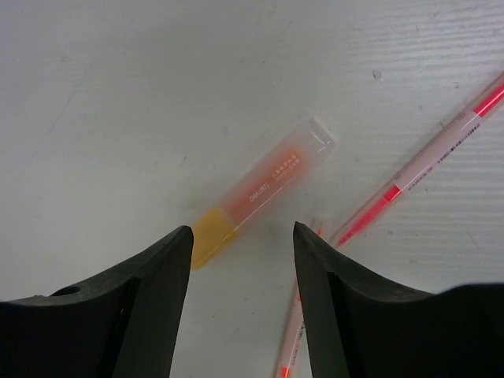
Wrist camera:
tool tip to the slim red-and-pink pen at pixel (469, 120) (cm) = 12.8
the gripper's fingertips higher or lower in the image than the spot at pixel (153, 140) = lower
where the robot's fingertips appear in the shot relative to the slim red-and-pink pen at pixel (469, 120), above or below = below
